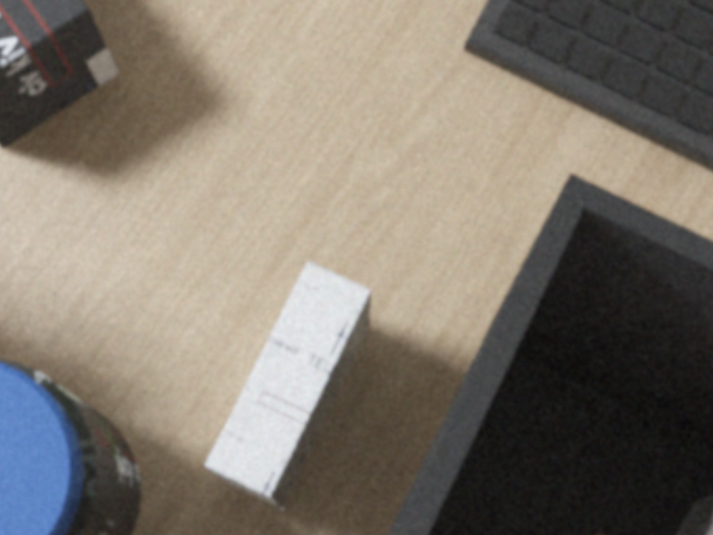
Input: Would you say the box at (292, 384) is behind the spot at (657, 177), depth-wise, from the camera's view? Answer yes or no.
Output: No.
Input: What depth would a depth sensor at the camera report for the spot at (674, 19) in millimetres? No need to be exact.
Output: Roughly 605 mm.
Input: What's the distance to the spot at (703, 139) from the camera position in millimetres? No need to be exact.
Output: Roughly 591 mm.
Input: What's the z-distance of the spot at (590, 512) from the camera in millimetres? No need to be exact.
Output: Roughly 561 mm.
